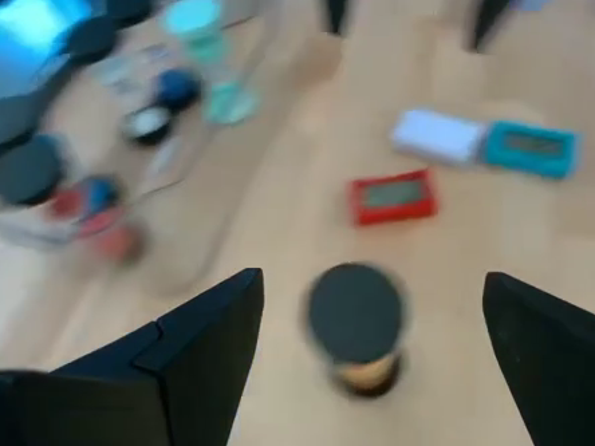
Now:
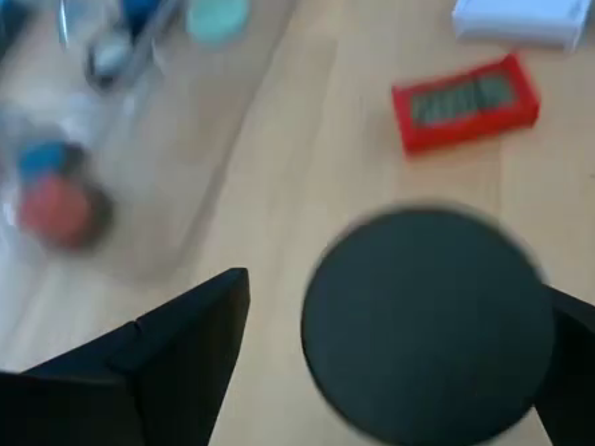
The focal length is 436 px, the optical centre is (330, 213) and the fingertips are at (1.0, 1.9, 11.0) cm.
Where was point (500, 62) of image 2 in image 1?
[419, 173]
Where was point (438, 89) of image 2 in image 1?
[380, 184]
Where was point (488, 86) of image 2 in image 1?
[410, 188]
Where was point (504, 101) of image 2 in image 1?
[420, 198]
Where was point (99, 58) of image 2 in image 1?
[137, 123]
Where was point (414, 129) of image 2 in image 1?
[363, 209]
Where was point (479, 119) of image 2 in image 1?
[403, 208]
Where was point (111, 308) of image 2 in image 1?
[143, 313]
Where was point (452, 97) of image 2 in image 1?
[387, 190]
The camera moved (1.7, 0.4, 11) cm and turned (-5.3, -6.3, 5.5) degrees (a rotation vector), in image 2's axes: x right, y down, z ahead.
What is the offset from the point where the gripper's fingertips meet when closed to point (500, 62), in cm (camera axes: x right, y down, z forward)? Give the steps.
Match in image 1: (419, 173)
Lens distortion: small
Without the rotation = (419, 173) rotated by (5.3, 6.3, -5.5) degrees = (465, 119)
Parallax in y = 119 - 62 = 57 px
Pixels from centre = 119 - 213 = -94 px
Depth = (focal length * move down - pixels from centre * move ahead) / parallax = (436 * 0.4 - (-94) * 11) / 57 = (174.4 - (-1034)) / 57 = 1208.4 / 57 = 21.2 cm
Right of the camera = (x - centre x) * depth / focal length = (500 - 330) * 21.2 / 436 = 8.3 cm
Down from the camera = (y - centre y) * depth / focal length = (62 - 213) * 21.2 / 436 = -7.3 cm
From the fingertips = (right, down, depth) - fingertips = (8.3, -7.3, 21.2) - (1.0, 1.9, 11.0) = (7.3, -9.2, 10.2) cm
Between the fingers? no
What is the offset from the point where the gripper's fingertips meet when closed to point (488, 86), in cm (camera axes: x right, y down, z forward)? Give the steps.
Match in image 1: (410, 188)
Lens distortion: small
Without the rotation = (410, 188) rotated by (5.3, 6.3, -5.5) degrees = (457, 136)
Parallax in y = 136 - 86 = 50 px
Pixels from centre = 136 - 213 = -77 px
Depth = (focal length * move down - pixels from centre * move ahead) / parallax = (436 * 0.4 - (-77) * 11) / 50 = (174.4 - (-847)) / 50 = 1021.4 / 50 = 20.4 cm
Right of the camera = (x - centre x) * depth / focal length = (488 - 330) * 20.4 / 436 = 7.4 cm
Down from the camera = (y - centre y) * depth / focal length = (86 - 213) * 20.4 / 436 = -5.9 cm
From the fingertips = (right, down, depth) - fingertips = (7.4, -5.9, 20.4) - (1.0, 1.9, 11.0) = (6.4, -7.8, 9.4) cm
Between the fingers? no
